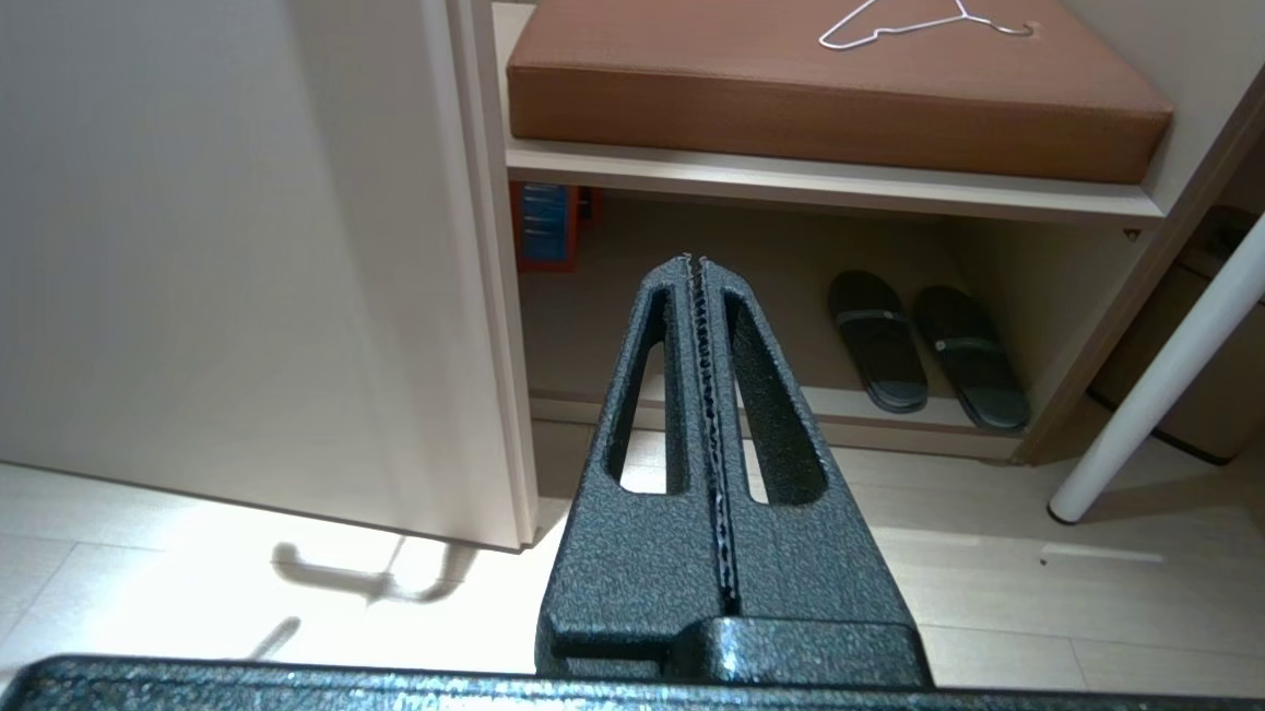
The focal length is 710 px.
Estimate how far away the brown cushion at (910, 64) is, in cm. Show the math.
Physical size ~ 65.7 cm
Endpoints: (521, 35), (1149, 83)
Size in the image = sqrt((1149 - 521)**2 + (83 - 35)**2) = 630 px
Depth = focal length * physical size / size in the image = 710 * 65.7 / 630 = 74.0 cm
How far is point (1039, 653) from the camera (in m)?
0.806
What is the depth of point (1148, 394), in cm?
75.9
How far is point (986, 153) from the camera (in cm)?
73.3
